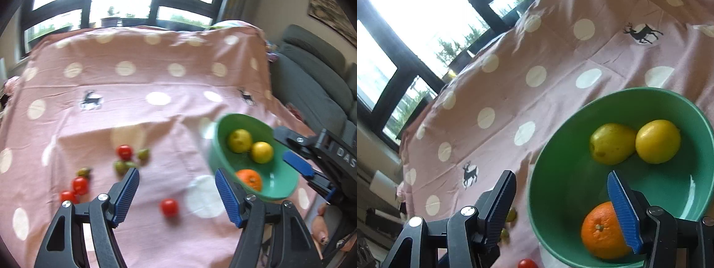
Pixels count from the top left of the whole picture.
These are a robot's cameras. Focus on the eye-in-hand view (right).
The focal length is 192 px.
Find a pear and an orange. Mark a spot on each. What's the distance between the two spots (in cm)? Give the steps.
Pear: at (611, 143), depth ≈ 22.6 cm
Orange: at (602, 231), depth ≈ 15.5 cm
Gap across the image ≈ 7.9 cm
Depth gap = 22.6 − 15.5 = 7.1 cm
Straight-line distance = √(gap across the image² + depth gap²) = √(7.9² + 7.1²) = 10.6 cm
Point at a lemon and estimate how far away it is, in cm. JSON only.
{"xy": [657, 141], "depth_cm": 19.1}
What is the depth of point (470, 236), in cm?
6.0
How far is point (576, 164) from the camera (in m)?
0.260
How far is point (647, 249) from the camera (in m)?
0.058
